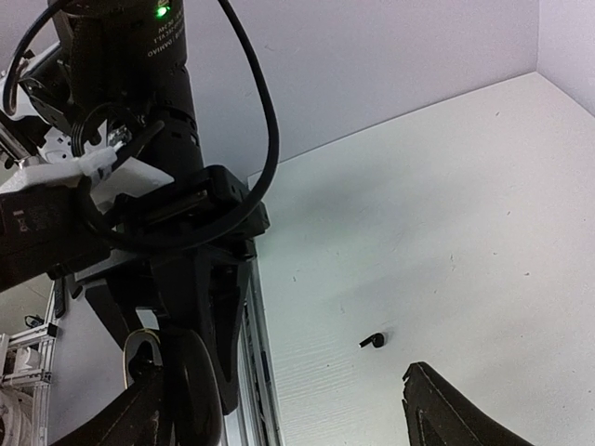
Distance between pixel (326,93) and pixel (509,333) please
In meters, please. 0.471m
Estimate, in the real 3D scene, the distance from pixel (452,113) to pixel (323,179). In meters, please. 0.288m
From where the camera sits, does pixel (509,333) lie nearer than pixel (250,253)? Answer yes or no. no
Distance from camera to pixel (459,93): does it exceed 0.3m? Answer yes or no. yes
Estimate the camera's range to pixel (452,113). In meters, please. 0.540m
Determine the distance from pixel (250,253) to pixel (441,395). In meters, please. 0.117m
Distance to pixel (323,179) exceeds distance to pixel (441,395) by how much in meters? 0.488m
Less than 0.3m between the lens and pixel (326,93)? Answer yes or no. no
